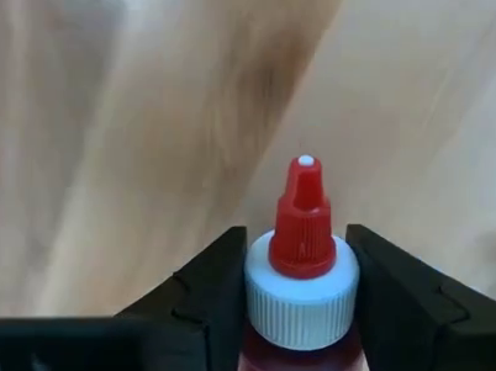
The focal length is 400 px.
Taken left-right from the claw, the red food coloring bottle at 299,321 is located 0.3cm to the left.
